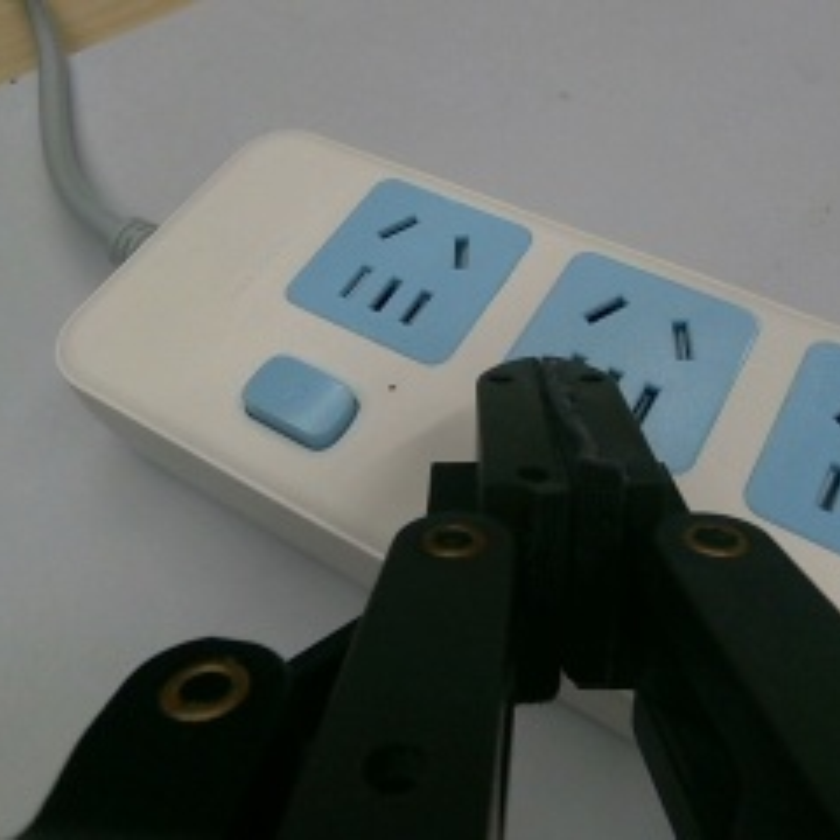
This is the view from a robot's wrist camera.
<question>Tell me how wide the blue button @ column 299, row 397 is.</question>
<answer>I'd put it at 1.2 centimeters.</answer>
